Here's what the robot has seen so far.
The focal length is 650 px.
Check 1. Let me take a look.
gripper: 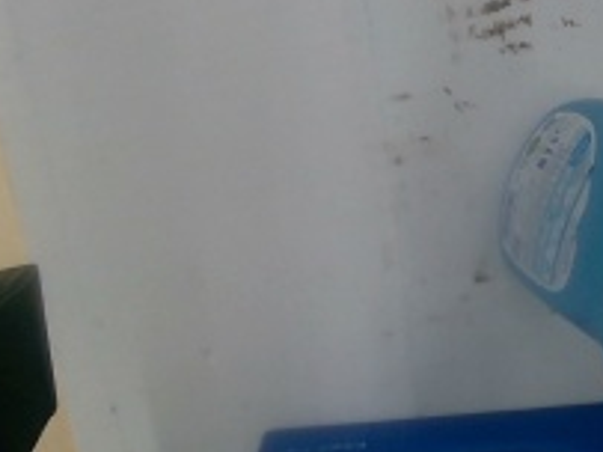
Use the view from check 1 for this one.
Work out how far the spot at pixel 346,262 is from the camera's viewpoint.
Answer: 346 millimetres
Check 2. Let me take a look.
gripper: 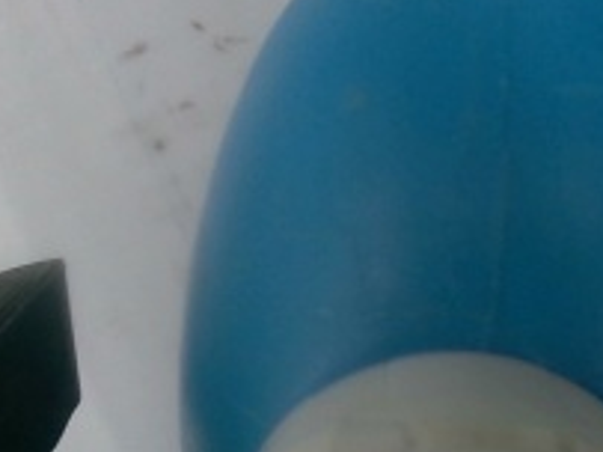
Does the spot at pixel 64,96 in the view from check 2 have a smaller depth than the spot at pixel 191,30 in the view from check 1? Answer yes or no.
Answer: yes
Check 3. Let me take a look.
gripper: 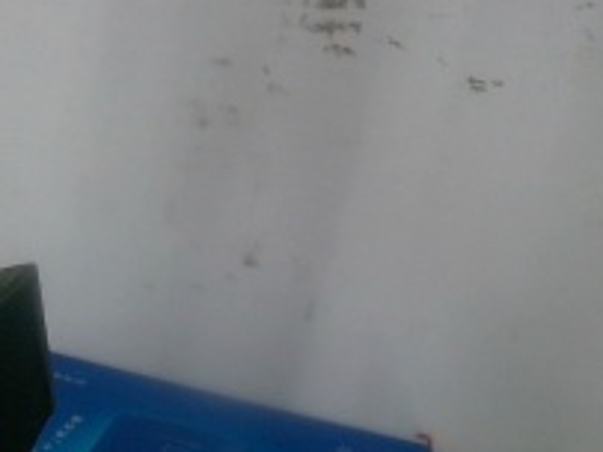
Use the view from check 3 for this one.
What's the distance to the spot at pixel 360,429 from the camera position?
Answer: 348 millimetres
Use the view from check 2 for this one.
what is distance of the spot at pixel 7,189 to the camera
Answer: 234 millimetres
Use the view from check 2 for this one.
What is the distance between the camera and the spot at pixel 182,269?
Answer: 235 millimetres
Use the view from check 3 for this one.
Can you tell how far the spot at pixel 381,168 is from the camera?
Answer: 324 millimetres
